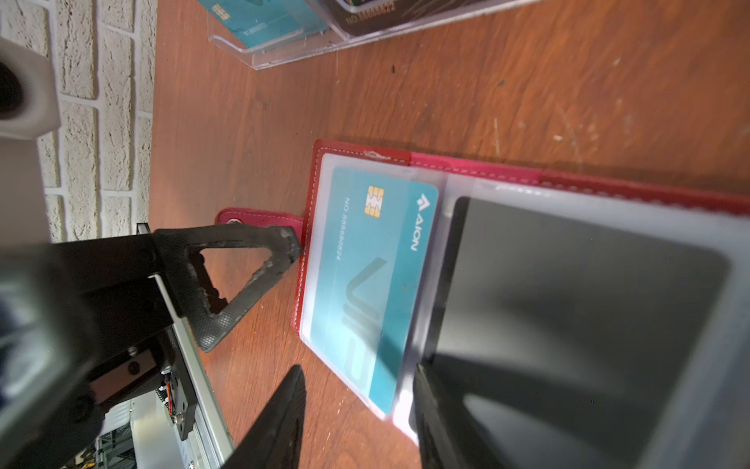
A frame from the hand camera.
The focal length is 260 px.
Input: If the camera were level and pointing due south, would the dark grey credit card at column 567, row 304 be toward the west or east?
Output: West.
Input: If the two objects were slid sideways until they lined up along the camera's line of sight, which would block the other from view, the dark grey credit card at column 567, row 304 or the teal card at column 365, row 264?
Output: The dark grey credit card.
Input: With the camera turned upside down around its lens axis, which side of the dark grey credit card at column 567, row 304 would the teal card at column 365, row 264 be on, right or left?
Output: Right.
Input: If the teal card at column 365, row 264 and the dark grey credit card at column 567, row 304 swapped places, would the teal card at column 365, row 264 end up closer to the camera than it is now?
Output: Yes.
